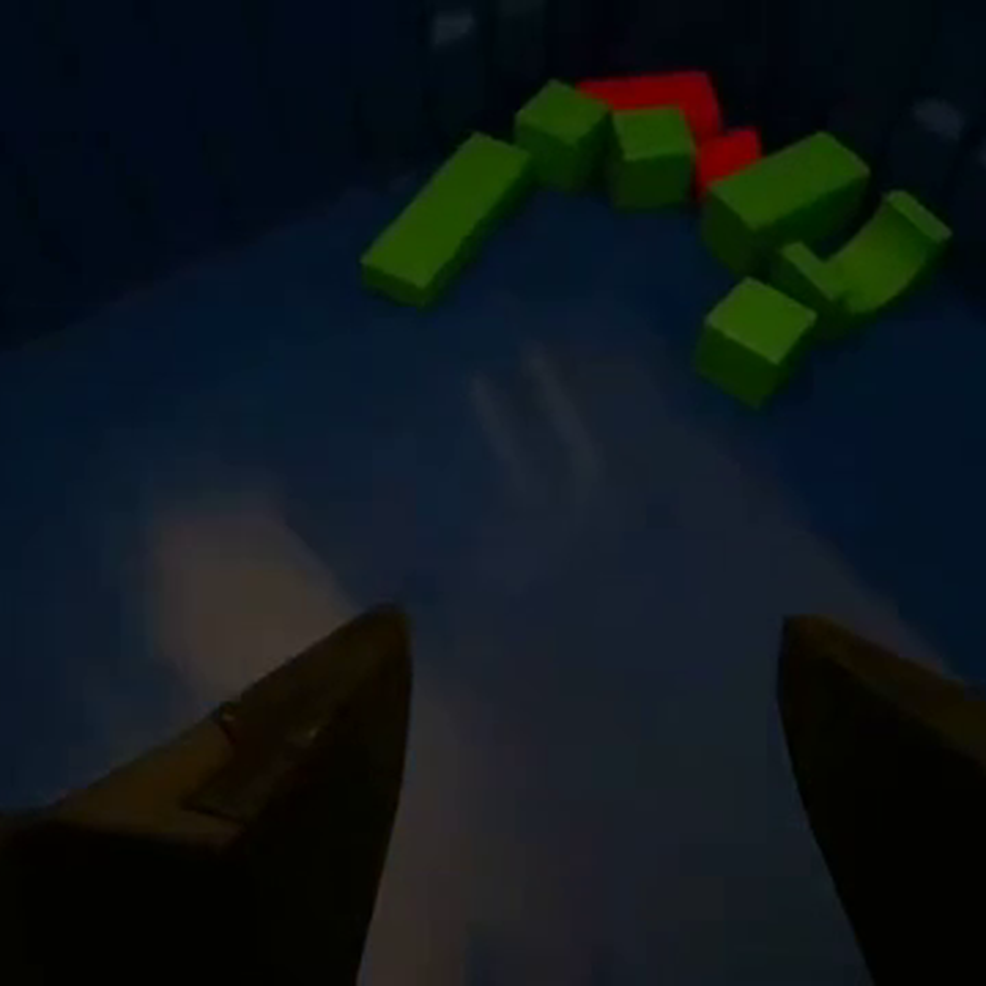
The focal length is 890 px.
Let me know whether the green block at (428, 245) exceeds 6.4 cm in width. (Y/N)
N

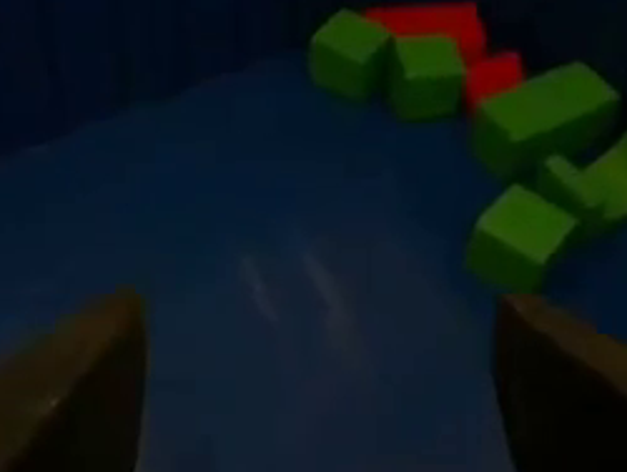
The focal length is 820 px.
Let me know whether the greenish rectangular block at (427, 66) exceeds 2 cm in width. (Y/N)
Y

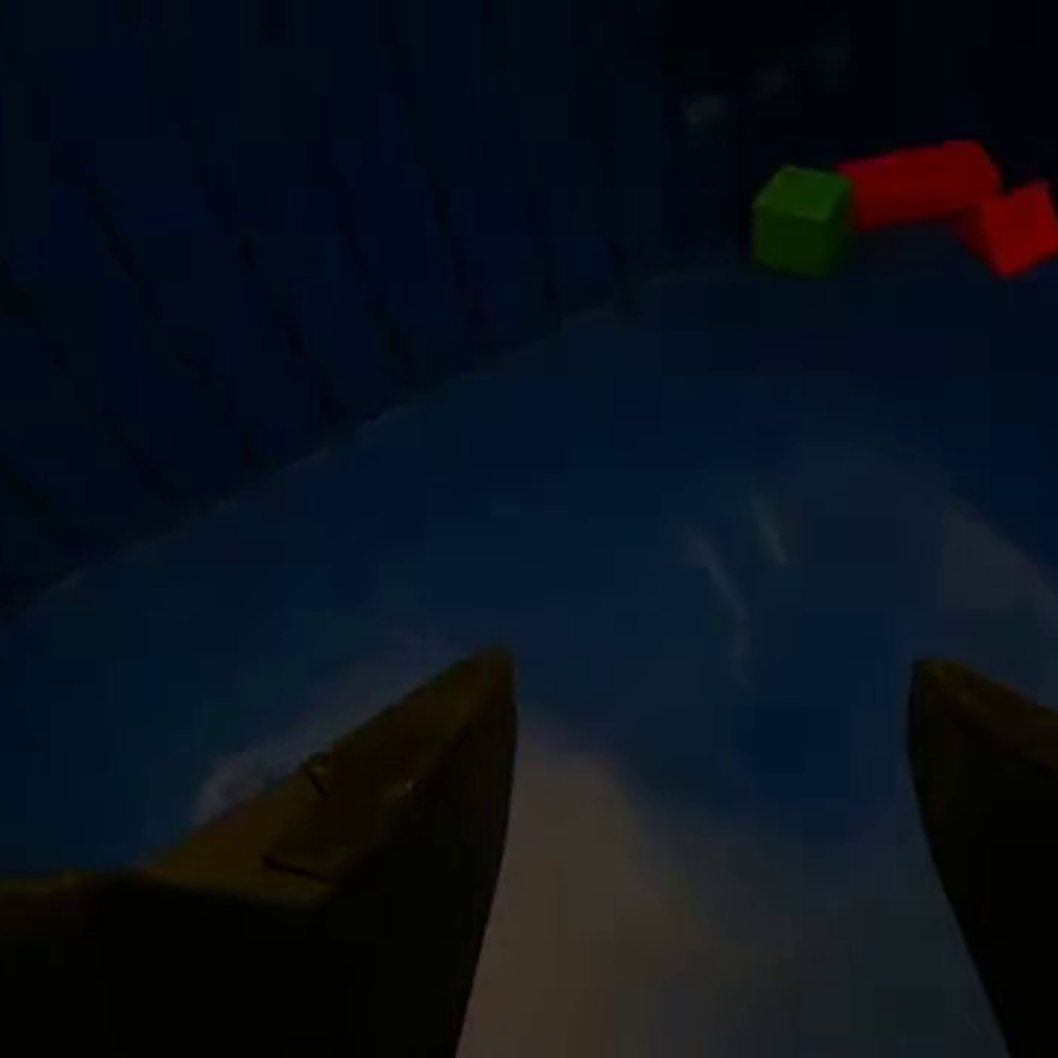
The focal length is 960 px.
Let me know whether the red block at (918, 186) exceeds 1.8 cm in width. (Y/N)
Y

